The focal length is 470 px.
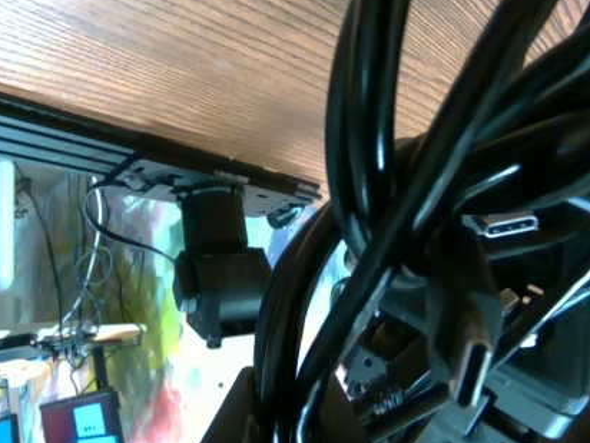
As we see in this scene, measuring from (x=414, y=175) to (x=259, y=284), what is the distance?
34.3 centimetres

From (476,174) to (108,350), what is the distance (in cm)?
173.1

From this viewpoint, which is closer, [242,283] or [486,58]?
[486,58]

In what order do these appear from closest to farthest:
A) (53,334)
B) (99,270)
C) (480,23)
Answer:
(480,23)
(53,334)
(99,270)

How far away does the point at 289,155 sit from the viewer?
0.486m

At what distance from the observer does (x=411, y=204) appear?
0.248 feet

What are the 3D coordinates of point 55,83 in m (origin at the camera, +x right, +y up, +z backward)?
(-0.168, 0.096, -0.325)

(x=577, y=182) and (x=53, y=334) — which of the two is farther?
(x=53, y=334)

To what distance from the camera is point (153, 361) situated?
149.4 centimetres

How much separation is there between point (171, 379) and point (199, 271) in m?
1.185

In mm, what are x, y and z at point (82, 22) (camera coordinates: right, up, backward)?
(-127, 119, -277)

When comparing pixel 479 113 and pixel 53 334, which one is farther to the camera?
pixel 53 334

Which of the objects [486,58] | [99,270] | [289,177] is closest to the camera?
[486,58]

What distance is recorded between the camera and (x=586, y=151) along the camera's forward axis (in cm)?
7.1

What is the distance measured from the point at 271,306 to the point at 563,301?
8.3 centimetres

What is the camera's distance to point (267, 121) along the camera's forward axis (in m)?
0.418

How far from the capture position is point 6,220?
1425 mm

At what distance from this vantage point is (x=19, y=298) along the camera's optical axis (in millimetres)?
1432

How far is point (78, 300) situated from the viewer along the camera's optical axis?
4.365ft

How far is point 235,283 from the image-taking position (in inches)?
15.71

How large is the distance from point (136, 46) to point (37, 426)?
2146 millimetres

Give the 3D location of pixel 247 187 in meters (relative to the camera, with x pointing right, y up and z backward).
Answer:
(-0.049, 0.035, -0.481)

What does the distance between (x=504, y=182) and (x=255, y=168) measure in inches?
16.62
